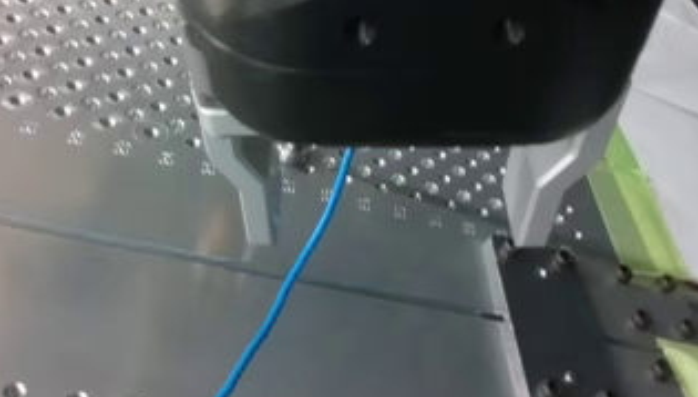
**Does the spot at pixel (78, 291) appear closer to the camera than the spot at pixel (284, 249) in this picture?
1: Yes 2: No**
1

**Of the spot at pixel (612, 182) and the spot at pixel (670, 333), which is a longer way from the camera?
1: the spot at pixel (612, 182) 2: the spot at pixel (670, 333)**
1

**Could you tell me how far apart the spot at pixel (284, 249) and the spot at pixel (670, 333) really are?
1: 40.1 cm 2: 76.6 cm 3: 146.1 cm 4: 21.0 cm**
4

